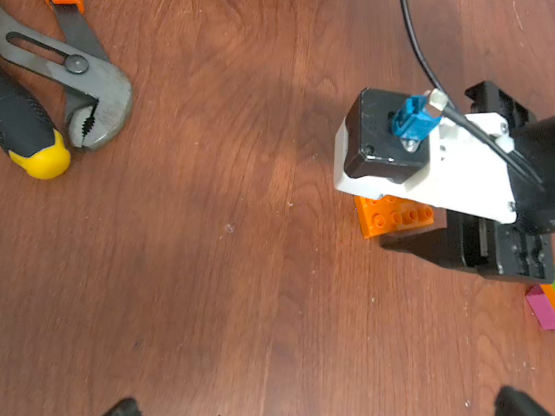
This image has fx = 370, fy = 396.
How far off is the yellow cap seen at 41,160 from whoever took this picture in millimetres? No need to be exact. Number only. 202
Along the viewing direction, how far away is the spot at 526,262 in millimetres? No need to be exact. Number only. 180
What's the z-distance of the spot at 296,135 from the camera in millimetres? No need to be exact. Number only. 278
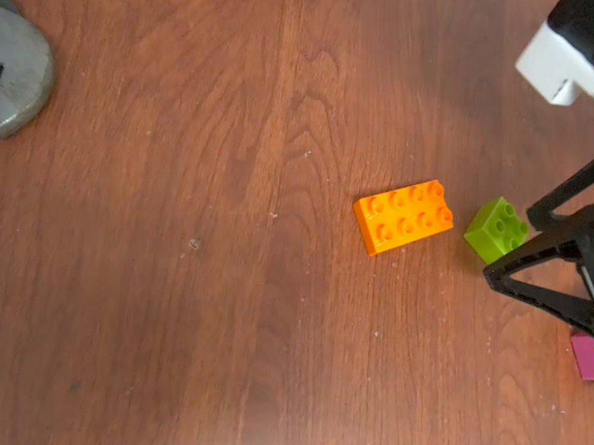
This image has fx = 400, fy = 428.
How far off is the spot at 298,58 from whoever took this picture in millimetres? No need to be exact. Number only. 262
Along the viewing direction, how far away is the spot at 132,223 in millimetres? No need to be exact. Number only. 203
What's the z-distance of the spot at 514,147 from the camera in millimetres? No need to be exact. Number only. 307
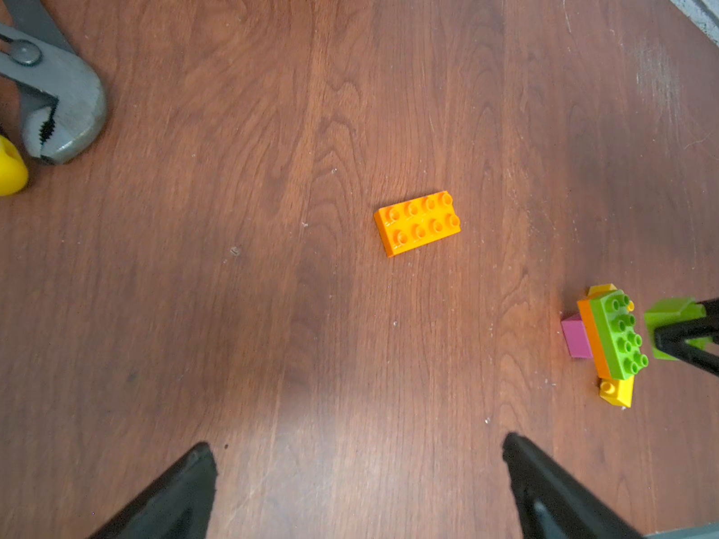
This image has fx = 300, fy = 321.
How far off is the green toy block seen at 612,341 from whoever took this picture in millimetres? No need to be exact. Number only. 252
Along the viewing direction, how far away is the spot at 461,369 in millimetres? No need to be exact. Number only. 226
What's the z-distance of the spot at 388,315 from the camera in millimetres? No need to be exact. Number only. 212
